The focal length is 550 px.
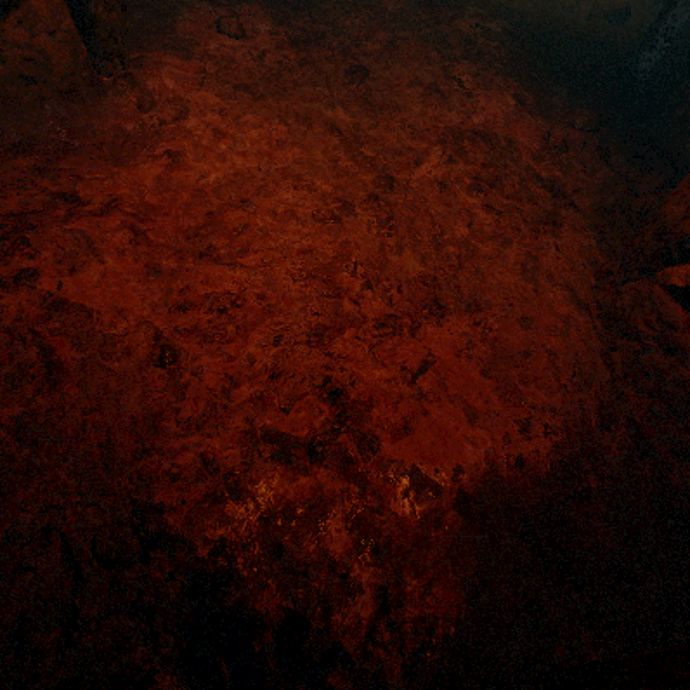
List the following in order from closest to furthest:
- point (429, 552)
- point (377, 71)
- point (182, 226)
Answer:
point (429, 552) < point (182, 226) < point (377, 71)

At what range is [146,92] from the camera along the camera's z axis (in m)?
4.17

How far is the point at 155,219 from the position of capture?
3.59 metres

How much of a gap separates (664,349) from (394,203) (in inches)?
79.7

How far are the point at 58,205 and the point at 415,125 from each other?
114 inches

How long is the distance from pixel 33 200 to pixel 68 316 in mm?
984

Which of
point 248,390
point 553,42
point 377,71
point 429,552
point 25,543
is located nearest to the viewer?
point 25,543

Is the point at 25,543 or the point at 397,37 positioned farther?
the point at 397,37

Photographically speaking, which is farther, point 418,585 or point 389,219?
point 389,219

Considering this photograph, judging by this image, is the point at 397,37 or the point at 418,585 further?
the point at 397,37

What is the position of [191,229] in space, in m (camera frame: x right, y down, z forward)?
(-1.03, -0.77, 3.67)

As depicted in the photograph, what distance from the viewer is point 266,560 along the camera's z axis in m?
2.49

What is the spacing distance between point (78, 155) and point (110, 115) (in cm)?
44

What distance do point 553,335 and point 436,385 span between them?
99 centimetres

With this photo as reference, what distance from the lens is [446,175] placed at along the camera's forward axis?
445 centimetres

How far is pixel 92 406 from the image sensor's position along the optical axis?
2.75 metres

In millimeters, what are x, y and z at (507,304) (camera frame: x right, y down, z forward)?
(1085, -273, 3795)

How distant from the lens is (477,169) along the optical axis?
456 cm

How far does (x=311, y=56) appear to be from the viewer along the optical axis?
197 inches

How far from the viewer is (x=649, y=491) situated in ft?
10.7

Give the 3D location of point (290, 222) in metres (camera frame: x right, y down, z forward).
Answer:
(-0.39, -0.85, 3.85)

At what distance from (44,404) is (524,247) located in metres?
3.29

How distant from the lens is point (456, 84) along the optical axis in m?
5.02
